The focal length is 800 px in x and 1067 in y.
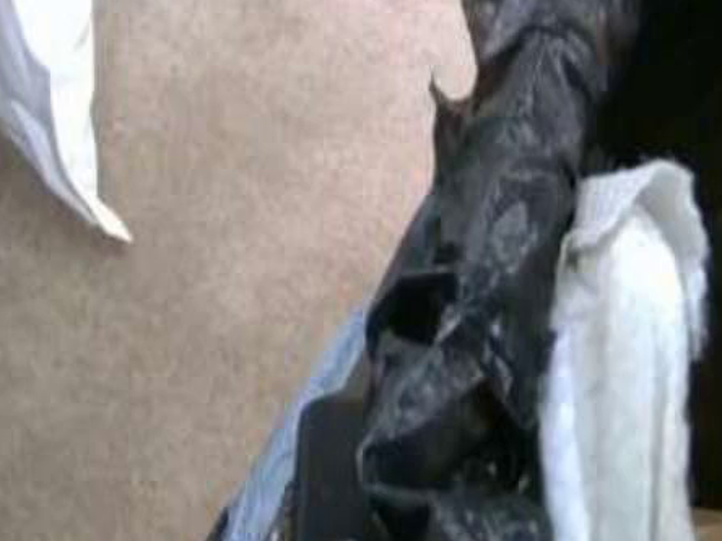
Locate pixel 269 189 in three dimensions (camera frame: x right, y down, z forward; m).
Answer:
(-0.093, -0.060, 0.829)

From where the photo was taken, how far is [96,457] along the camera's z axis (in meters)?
0.586

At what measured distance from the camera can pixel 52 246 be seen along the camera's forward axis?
2.275 ft

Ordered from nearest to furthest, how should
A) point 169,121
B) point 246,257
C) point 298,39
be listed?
point 246,257 < point 169,121 < point 298,39

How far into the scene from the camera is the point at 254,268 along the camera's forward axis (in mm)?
755

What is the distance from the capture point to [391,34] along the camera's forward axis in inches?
43.12

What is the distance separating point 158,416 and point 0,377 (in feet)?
0.390

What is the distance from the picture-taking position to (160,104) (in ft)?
2.805

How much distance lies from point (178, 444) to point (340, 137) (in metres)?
0.394

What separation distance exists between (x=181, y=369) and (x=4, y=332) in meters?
0.138

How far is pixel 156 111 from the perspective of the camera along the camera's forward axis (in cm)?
84.6

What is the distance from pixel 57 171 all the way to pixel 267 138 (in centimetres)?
25.0

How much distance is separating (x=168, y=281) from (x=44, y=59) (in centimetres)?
16.9

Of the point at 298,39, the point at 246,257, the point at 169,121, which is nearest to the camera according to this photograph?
the point at 246,257

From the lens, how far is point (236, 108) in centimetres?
89.4

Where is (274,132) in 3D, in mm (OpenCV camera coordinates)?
(-94, -111, 888)

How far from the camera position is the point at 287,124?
2.979 ft

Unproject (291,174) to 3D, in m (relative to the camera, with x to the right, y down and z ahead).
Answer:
(-0.072, -0.074, 0.855)

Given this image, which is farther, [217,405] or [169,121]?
[169,121]

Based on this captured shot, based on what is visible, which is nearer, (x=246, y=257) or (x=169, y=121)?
(x=246, y=257)

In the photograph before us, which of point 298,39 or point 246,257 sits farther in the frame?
point 298,39

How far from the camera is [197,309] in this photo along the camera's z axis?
0.705 meters

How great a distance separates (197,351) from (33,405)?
0.137 m
